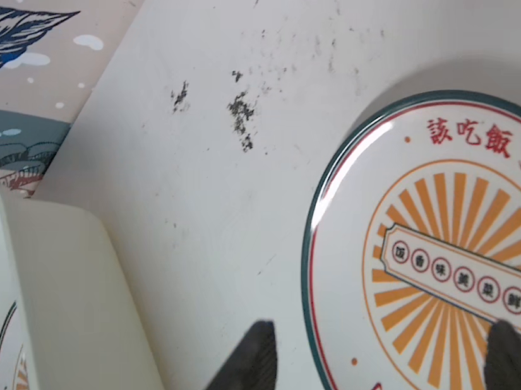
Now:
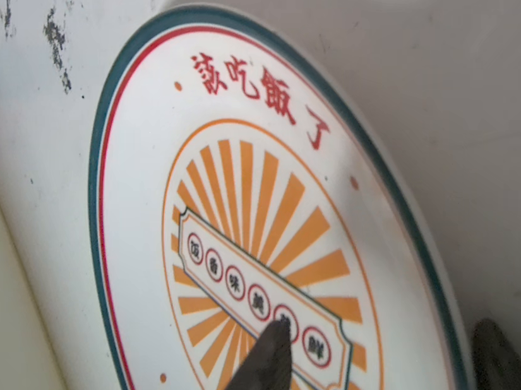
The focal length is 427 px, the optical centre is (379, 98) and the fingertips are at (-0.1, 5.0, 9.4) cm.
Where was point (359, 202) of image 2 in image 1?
out of view
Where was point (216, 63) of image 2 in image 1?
[448, 124]
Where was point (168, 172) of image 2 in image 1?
[379, 200]
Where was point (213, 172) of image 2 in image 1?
[426, 196]
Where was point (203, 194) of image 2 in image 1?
[414, 212]
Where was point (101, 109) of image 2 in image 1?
[335, 158]
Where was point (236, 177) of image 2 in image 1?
[448, 196]
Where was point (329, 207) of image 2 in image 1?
out of view
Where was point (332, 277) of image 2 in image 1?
out of view
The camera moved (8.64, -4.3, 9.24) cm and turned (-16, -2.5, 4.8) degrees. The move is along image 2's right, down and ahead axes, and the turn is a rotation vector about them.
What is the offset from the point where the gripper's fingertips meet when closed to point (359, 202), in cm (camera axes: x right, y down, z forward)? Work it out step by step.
Same point in image 1: out of view, so can't triangulate
Estimated depth ≈ 10.2 cm
Right of the camera ≈ -0.5 cm
Down from the camera ≈ 2.3 cm
From the fingertips = (right, down, depth) - fingertips = (-0.5, 2.3, 10.2) - (-0.1, 5.0, 9.4) = (-0.4, -2.7, 0.8) cm
Is that point where the fingertips would close? no
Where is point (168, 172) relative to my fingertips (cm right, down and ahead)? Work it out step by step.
Same point in image 1: (379, 200)
Lens distortion: small
Without the rotation = (379, 200) rotated by (16, 2.5, -4.8) degrees = (401, 78)
Shift in x = 401 - 168 = 233 px
Pixels from centre = 401 - 379 = 22 px
Depth = (focal length * move right - pixels from centre * move ahead) / shift = (427 * 8.64 - 22 * 9.24) / 233 = (3689.28 - 203.28) / 233 = 3486 / 233 = 15.0 cm
Right of the camera ≈ -7.5 cm
Down from the camera ≈ 2.4 cm
From the fingertips = (right, down, depth) - fingertips = (-7.5, 2.4, 15.0) - (-0.1, 5.0, 9.4) = (-7.4, -2.6, 5.6) cm
Is that point where the fingertips would close? no
